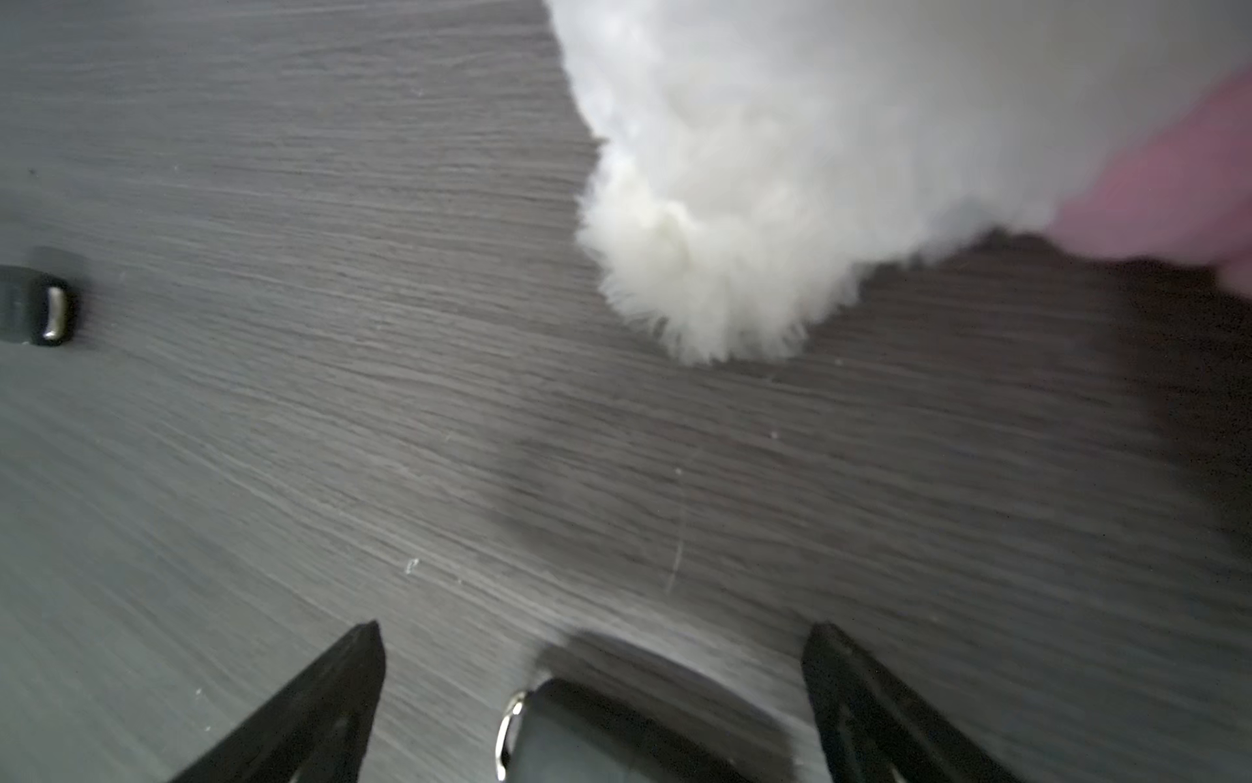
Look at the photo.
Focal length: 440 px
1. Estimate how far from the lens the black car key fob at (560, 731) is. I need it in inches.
From the viewpoint of this photo, the black car key fob at (560, 731) is 4.2 inches away.
